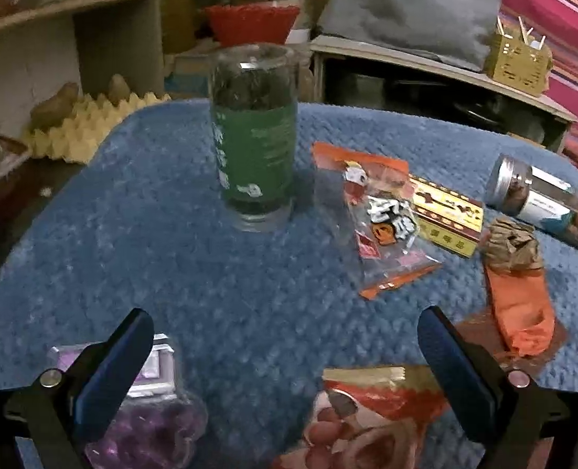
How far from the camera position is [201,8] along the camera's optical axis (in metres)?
0.78

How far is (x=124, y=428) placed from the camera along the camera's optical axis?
0.396 feet

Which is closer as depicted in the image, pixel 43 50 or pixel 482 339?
pixel 482 339

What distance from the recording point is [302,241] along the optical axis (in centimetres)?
23.8

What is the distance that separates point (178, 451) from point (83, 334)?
9.3 cm

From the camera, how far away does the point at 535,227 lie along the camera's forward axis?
268 millimetres

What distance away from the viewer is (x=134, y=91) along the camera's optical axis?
655 millimetres

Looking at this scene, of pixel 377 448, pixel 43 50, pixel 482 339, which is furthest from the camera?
pixel 43 50

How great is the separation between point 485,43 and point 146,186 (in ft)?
2.84

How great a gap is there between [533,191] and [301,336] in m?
0.26

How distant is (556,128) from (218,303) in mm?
971

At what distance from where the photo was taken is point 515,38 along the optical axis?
581mm

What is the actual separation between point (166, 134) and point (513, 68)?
2.694 ft

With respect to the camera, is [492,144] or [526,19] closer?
[492,144]

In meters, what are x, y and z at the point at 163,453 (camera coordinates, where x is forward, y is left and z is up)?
(0.116, 0.057, -0.102)

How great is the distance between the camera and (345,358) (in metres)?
0.17

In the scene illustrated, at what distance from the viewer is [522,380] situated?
0.203 feet

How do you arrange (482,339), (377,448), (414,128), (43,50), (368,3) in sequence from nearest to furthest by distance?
(377,448) → (482,339) → (414,128) → (43,50) → (368,3)

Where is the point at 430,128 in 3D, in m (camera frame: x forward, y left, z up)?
(0.383, -0.187, 0.138)

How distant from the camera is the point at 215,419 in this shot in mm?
138

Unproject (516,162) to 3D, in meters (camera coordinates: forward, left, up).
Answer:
(0.261, -0.229, 0.070)

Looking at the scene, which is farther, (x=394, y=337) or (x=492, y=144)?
(x=492, y=144)

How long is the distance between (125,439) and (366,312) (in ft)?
0.51
